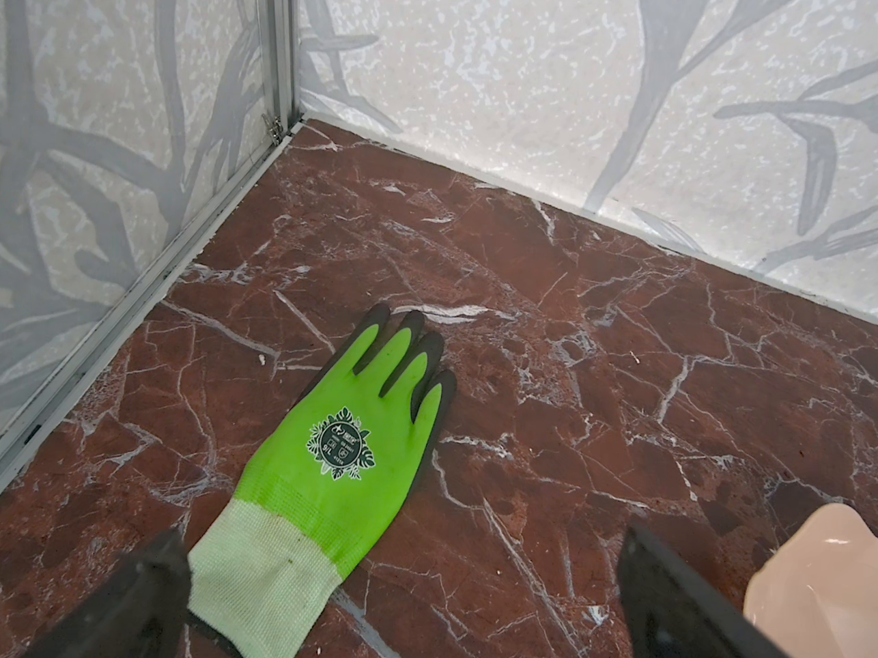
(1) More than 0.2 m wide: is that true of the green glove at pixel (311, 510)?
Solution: Nope.
